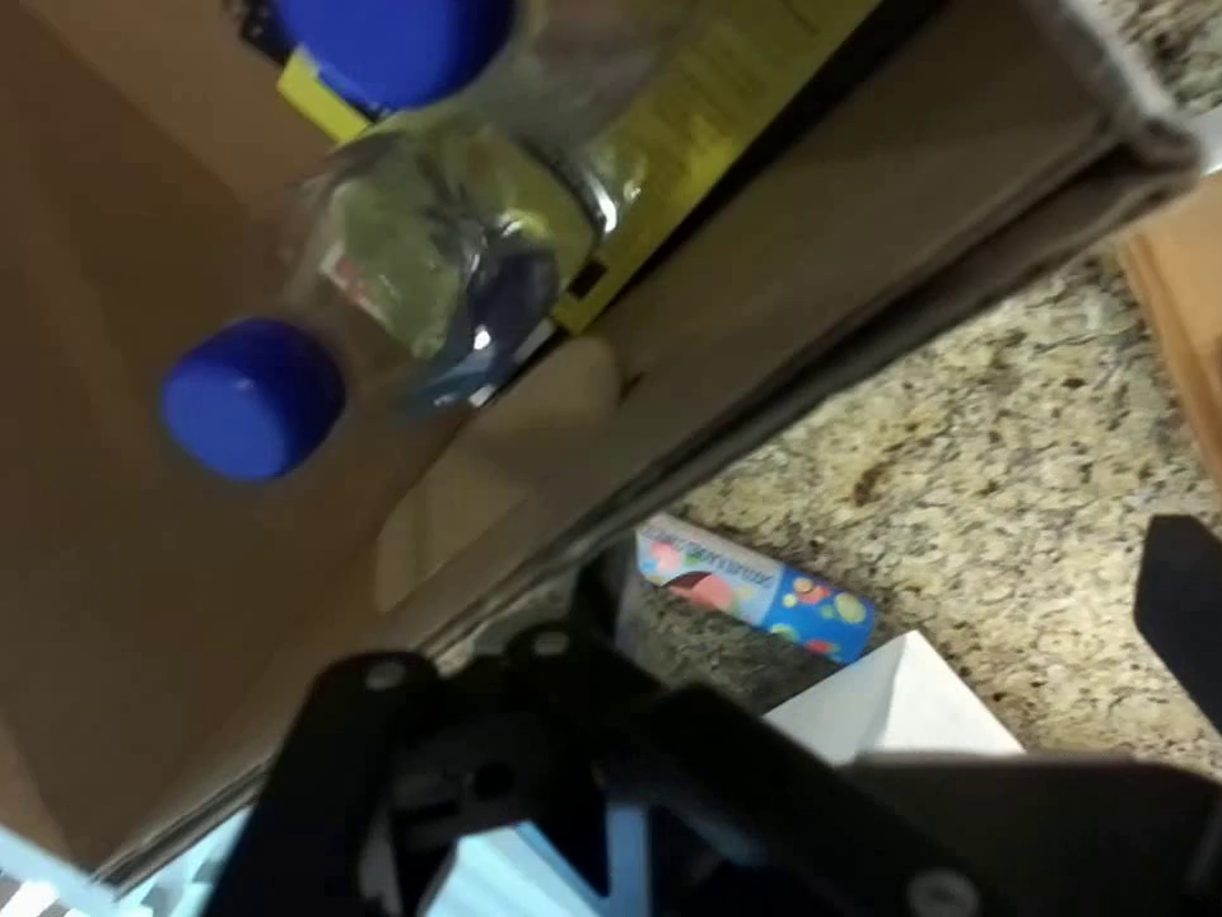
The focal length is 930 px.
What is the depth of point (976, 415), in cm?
41.2
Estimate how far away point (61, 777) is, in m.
0.260
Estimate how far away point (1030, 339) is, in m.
0.386
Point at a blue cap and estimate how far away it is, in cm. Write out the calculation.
Pixel: (256, 383)
Opposite edges: (196, 456), (314, 338)
Size in the image = √((314 − 196)² + (456 − 338)²) = 167 px
Real size ≈ 3.3 cm
Depth = focal length × real size ÷ size in the image = 930 × 3.3 ÷ 167 = 18.4 cm
